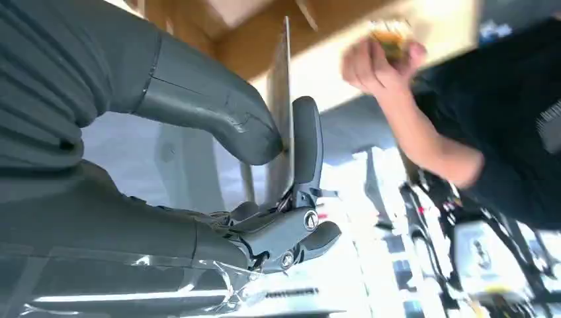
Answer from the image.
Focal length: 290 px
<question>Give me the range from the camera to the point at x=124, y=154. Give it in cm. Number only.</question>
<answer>234.7</answer>
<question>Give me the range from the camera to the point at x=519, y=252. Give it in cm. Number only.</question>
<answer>137.8</answer>
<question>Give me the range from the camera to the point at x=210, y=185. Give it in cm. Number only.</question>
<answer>127.7</answer>
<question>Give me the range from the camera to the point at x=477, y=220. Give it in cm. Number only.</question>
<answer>146.9</answer>
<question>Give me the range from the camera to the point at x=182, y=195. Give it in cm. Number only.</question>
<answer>117.6</answer>
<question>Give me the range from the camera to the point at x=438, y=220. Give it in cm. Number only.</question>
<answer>163.7</answer>
